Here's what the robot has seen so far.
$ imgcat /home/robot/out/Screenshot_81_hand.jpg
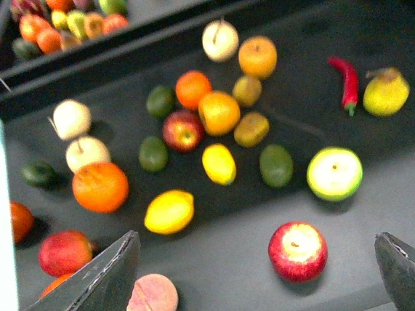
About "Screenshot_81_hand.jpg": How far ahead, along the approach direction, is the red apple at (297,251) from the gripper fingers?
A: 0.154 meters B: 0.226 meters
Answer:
B
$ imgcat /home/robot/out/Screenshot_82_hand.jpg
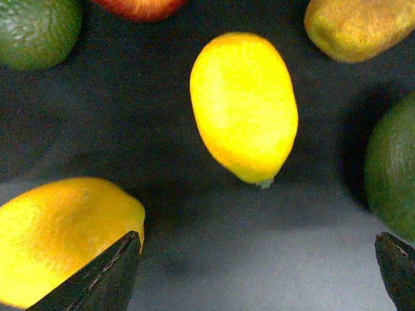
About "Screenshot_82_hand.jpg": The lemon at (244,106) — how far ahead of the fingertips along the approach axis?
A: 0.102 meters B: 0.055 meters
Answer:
B
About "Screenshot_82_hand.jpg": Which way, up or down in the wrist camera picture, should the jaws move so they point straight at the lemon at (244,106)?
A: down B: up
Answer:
B
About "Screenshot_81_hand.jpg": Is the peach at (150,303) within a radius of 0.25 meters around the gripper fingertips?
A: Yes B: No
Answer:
B
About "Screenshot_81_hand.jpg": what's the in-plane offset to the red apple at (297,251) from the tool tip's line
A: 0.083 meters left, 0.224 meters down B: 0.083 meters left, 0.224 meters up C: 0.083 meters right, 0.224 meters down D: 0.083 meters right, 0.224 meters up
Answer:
C
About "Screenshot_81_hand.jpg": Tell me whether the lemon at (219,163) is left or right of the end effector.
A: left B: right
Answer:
A
